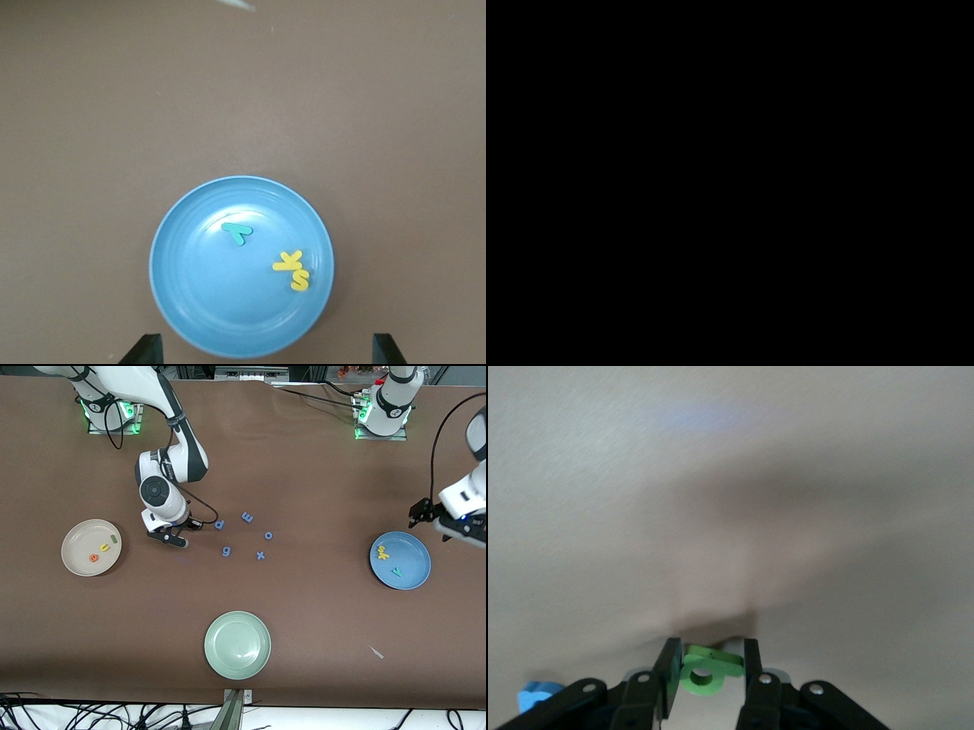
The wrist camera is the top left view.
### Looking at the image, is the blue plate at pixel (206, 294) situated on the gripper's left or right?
Left.

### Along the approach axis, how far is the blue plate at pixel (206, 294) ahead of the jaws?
Roughly 23.0 cm.

